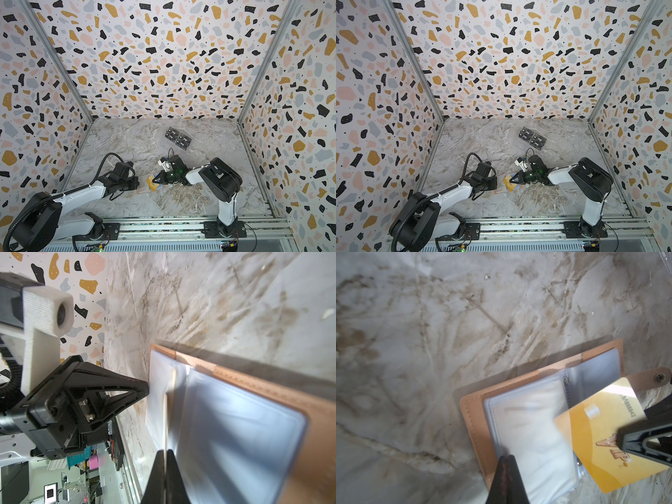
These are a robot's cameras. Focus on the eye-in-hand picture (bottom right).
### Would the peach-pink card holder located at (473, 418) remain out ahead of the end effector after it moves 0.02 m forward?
nope

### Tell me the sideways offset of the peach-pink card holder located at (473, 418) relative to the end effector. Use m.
Close to 0.021 m to the left.

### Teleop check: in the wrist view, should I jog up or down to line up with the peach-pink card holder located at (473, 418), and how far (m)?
Nudge it 0.028 m up.

